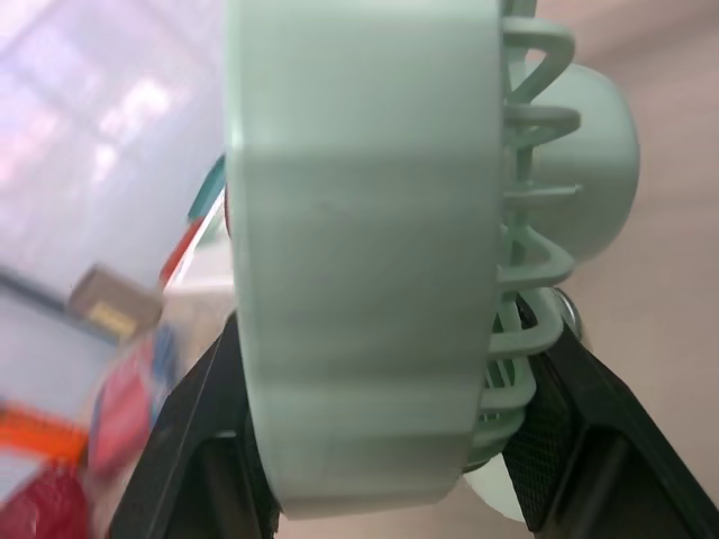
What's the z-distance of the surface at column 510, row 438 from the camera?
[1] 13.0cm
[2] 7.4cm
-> [2] 7.4cm
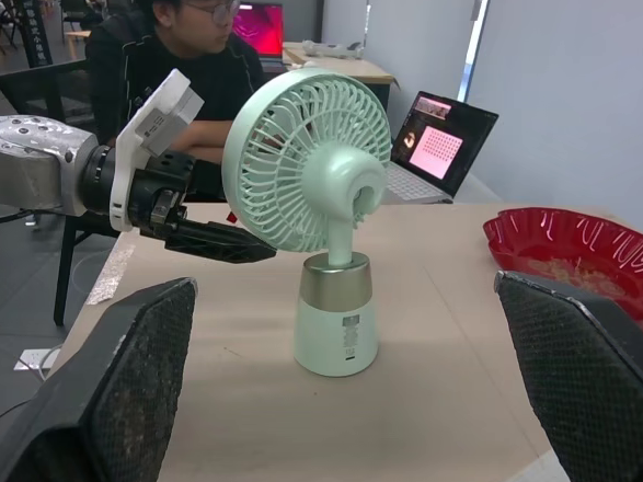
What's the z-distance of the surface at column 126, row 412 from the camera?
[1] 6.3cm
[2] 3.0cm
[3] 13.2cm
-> [1] 6.3cm
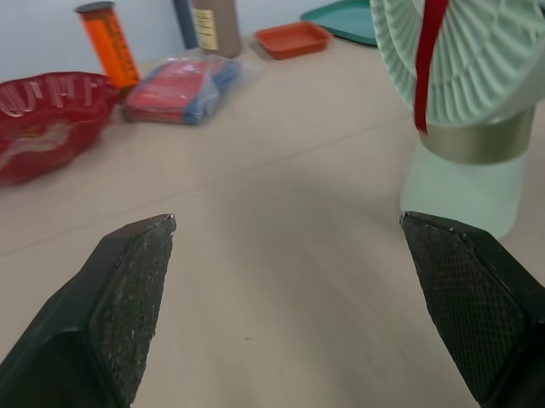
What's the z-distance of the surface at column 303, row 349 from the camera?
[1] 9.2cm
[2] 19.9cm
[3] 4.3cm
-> [2] 19.9cm
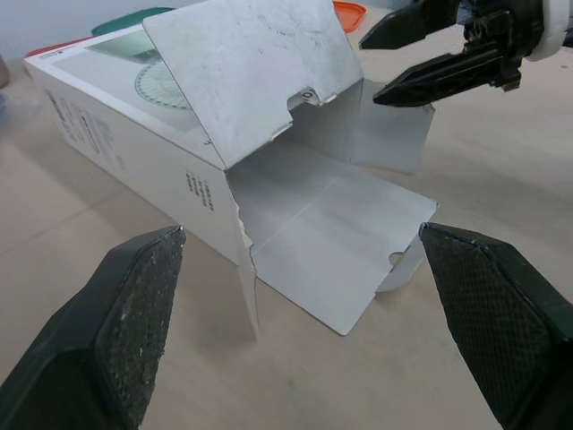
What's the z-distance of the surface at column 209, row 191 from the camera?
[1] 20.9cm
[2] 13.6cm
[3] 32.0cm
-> [1] 20.9cm
